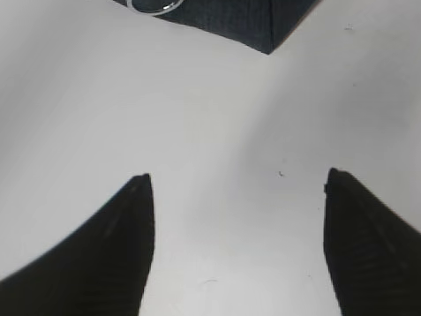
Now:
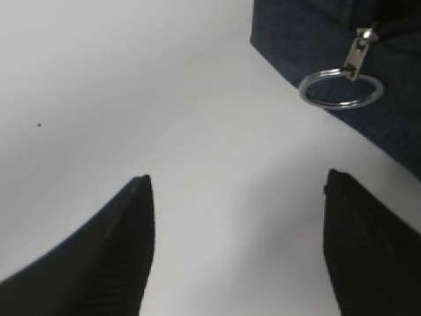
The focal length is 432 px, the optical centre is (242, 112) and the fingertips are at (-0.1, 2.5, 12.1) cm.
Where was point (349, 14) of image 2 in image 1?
out of view
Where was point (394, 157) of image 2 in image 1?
[223, 35]
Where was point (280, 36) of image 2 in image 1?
out of view
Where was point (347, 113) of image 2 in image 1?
[175, 14]
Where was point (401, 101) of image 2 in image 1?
out of view
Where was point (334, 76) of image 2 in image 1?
out of view
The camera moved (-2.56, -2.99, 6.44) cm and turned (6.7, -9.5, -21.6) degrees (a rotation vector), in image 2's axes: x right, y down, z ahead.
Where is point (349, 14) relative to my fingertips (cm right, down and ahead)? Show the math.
Match in image 1: out of view, so can't triangulate
Depth by eye ≈ 13.2 cm
Right of the camera = (x - centre x) · depth / focal length = (349 - 242) · 13.2 / 432 = 3.3 cm
Down from the camera = (y - centre y) · depth / focal length = (14 - 112) · 13.2 / 432 = -3.0 cm
Offset = (right, down, depth) - fingertips = (3.3, -3.0, 13.2) - (-0.1, 2.5, 12.1) = (3.4, -5.5, 1.1) cm
Between the fingers? no
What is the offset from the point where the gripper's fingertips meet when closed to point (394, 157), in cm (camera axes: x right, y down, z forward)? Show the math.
Match in image 1: (223, 35)
Lens distortion: small
Corrected for the turn = (223, 35) rotated by (-6.7, 9.5, 21.6) degrees = (313, 96)
Parallax in x = 313 - 394 = -81 px
Pixels from centre = 313 - 242 = 71 px
Depth = (focal length · move right - pixels from centre · move ahead) / parallax = (432 · (-2.56) - 71 · 6.44) / (-81) = (-1105.92 - 457.24) / (-81) = -1563.16 / (-81) = 19.3 cm
Right of the camera = (x - centre x) · depth / focal length = (394 - 242) · 19.3 / 432 = 6.8 cm
Down from the camera = (y - centre y) · depth / focal length = (157 - 112) · 19.3 / 432 = 2.0 cm
Offset = (right, down, depth) - fingertips = (6.8, 2.0, 19.3) - (-0.1, 2.5, 12.1) = (6.9, -0.5, 7.2) cm
Between the fingers? no
